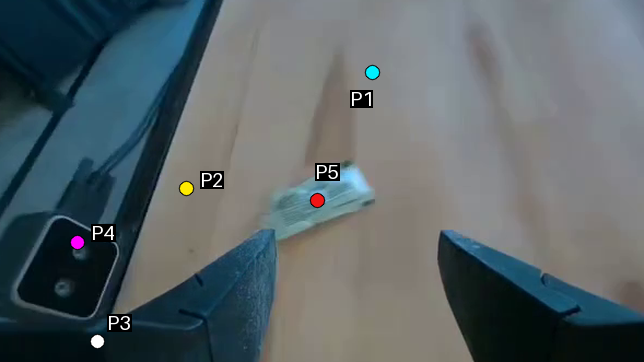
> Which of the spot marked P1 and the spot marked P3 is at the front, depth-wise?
The spot marked P3 is the nearer one.
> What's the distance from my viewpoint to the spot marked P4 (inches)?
Roughly 7.3 inches.
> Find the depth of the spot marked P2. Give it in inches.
9.5 inches or so.
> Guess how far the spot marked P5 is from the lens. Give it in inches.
Depth: 8.0 inches.
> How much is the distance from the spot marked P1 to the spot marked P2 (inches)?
Around 6.2 inches.
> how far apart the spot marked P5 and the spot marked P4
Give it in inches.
Looks like 5.0 inches.
